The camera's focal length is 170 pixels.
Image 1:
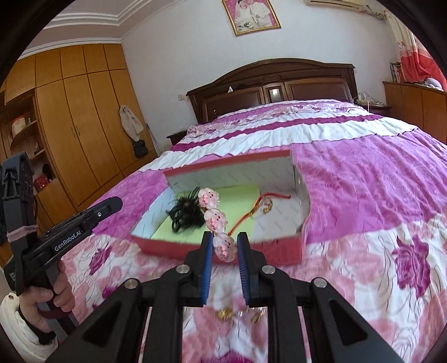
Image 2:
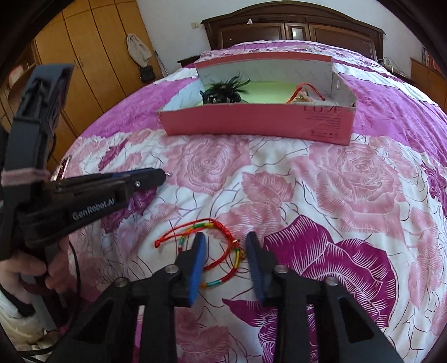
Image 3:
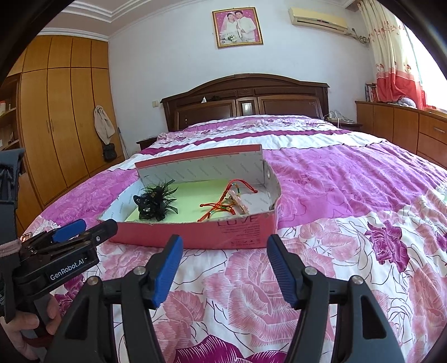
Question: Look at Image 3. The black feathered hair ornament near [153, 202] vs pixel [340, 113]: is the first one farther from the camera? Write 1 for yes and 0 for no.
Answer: 0

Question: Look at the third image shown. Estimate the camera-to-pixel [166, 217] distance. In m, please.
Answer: 0.29 metres

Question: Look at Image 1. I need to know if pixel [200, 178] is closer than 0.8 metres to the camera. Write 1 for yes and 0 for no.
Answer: 1

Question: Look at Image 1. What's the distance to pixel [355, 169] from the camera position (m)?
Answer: 0.29 metres

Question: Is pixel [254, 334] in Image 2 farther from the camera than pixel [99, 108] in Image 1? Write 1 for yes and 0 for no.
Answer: 0

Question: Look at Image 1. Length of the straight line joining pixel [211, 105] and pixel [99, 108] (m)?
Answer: 1.45 metres

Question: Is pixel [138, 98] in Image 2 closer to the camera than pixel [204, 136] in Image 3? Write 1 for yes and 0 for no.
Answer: 1

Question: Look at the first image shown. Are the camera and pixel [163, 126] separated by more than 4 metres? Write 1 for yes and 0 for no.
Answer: 0

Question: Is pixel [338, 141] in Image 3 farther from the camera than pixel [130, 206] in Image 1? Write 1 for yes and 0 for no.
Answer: 1

